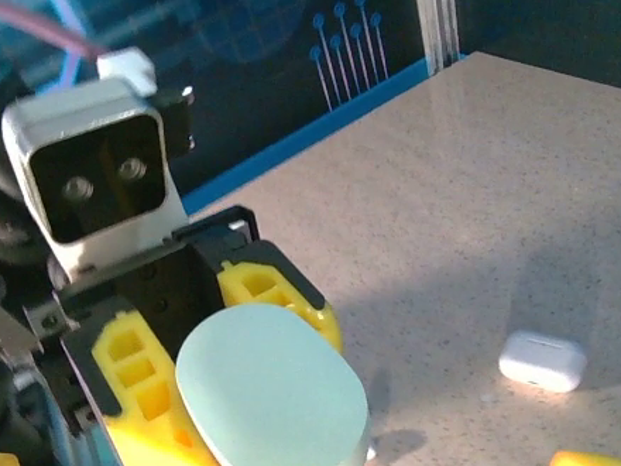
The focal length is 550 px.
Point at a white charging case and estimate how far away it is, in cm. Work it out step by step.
Location: (544, 362)
Edges: (536, 385), (550, 336)
Span in pixels = √((550 - 536)² + (385 - 336)²) = 51 px
Actual span ≈ 4.0 cm
Distance from the camera = focal length × actual span / span in pixels = 550 × 4.0 / 51 = 43.1 cm
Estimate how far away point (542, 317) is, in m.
0.469
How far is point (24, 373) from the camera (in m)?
0.614
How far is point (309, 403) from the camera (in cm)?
13.6
